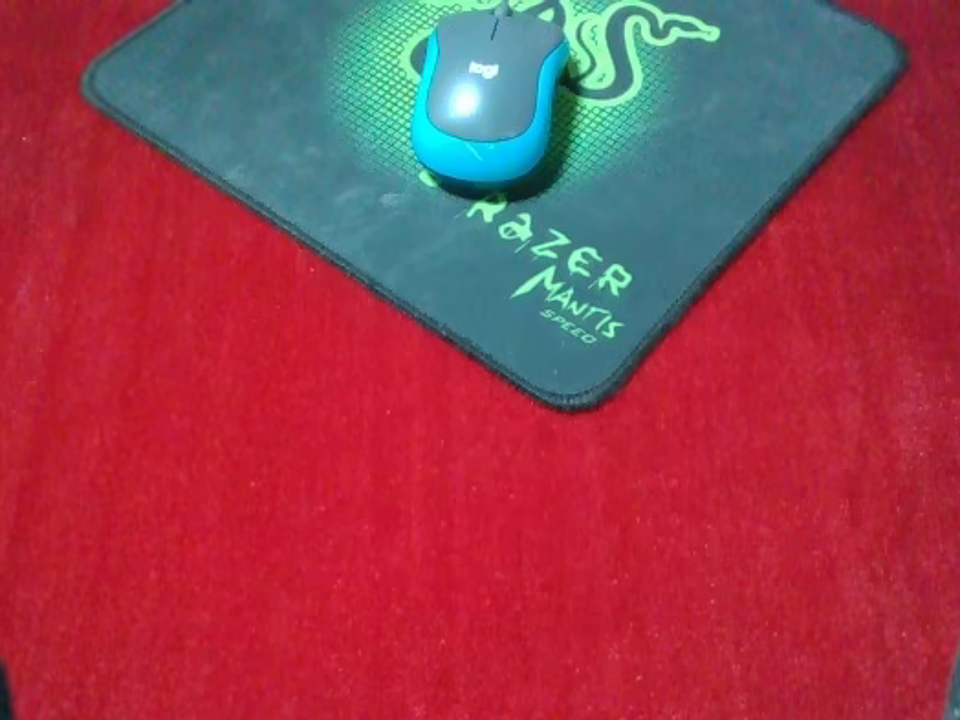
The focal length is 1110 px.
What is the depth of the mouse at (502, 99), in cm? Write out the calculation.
Physical span ~ 5.4 cm
Edges: (418, 81), (552, 110)
Span in pixels = sqrt((552 - 418)**2 + (110 - 81)**2) = 137 px
Depth = focal length * physical span / span in pixels = 1110 * 5.4 / 137 = 43.8 cm
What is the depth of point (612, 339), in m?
0.408
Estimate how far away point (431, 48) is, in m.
0.445
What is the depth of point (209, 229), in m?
0.442
